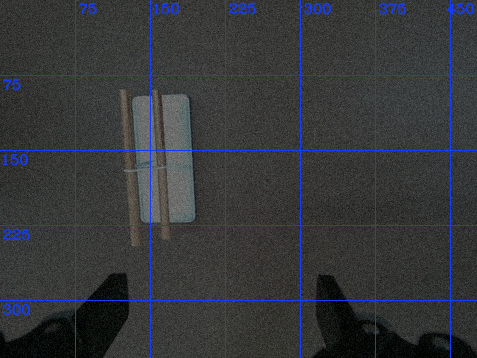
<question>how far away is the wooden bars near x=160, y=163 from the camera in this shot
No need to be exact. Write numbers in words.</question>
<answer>fifty centimetres</answer>
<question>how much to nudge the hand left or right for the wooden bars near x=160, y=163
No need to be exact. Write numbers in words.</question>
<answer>twelve centimetres to the left</answer>
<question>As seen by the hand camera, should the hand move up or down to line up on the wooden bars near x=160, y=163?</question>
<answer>up</answer>
